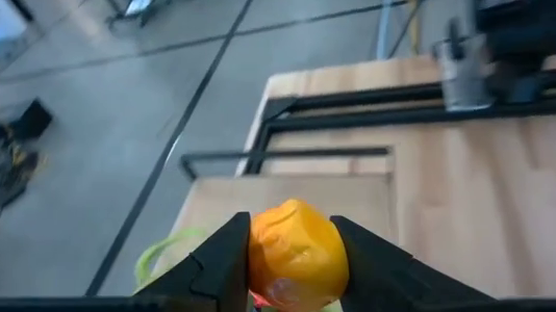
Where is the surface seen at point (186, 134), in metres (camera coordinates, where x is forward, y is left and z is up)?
(2.155, 0.589, 0.137)

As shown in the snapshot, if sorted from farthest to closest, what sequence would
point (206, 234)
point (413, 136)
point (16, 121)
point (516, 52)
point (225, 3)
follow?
point (225, 3) > point (16, 121) > point (413, 136) > point (516, 52) > point (206, 234)

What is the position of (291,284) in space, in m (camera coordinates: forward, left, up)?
(0.084, -0.003, -0.033)

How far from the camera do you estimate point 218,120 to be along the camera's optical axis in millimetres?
2171

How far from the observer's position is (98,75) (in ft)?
10.45

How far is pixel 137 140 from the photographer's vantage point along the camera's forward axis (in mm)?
2236

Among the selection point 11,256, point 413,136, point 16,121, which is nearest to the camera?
point 413,136

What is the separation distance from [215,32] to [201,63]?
0.52 m

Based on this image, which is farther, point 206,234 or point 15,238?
point 15,238

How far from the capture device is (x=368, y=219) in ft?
0.90

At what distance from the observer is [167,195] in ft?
5.88

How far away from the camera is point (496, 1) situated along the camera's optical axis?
0.911ft

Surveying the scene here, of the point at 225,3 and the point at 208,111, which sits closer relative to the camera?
the point at 208,111

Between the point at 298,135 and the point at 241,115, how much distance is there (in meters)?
1.59

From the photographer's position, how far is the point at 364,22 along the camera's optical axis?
8.191ft

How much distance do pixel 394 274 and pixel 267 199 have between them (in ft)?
0.83

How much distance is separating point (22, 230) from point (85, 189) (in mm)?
436

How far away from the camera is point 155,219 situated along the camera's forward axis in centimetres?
168.4

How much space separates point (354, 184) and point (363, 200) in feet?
0.06

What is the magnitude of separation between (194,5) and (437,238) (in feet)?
12.98

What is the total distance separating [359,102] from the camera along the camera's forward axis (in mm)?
585

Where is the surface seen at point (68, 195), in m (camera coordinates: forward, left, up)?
(2.035, 1.322, -0.245)

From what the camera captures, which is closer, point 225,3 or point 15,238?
point 15,238
